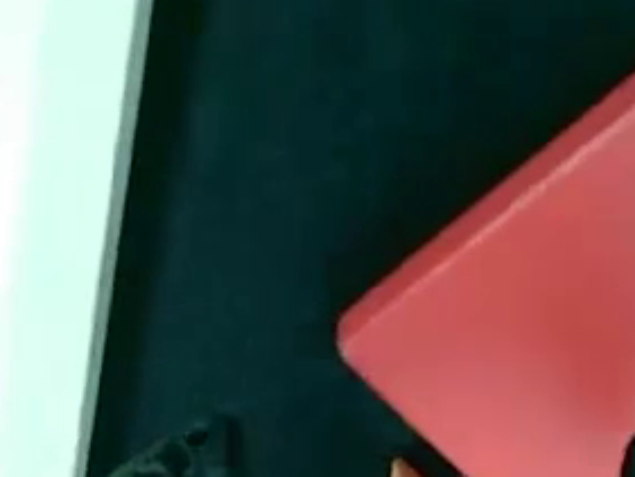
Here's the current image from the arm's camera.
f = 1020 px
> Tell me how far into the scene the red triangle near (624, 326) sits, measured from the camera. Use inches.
Looks like 4.8 in.
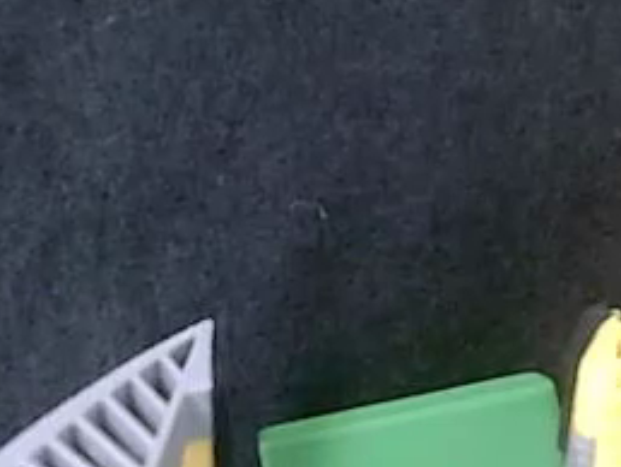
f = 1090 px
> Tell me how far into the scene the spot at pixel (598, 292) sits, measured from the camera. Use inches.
Looks like 5.3 in.
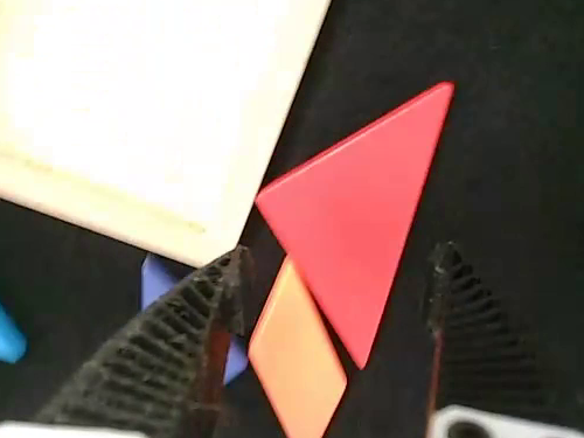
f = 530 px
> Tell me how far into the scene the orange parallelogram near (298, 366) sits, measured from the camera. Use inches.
Looks like 6.9 in.
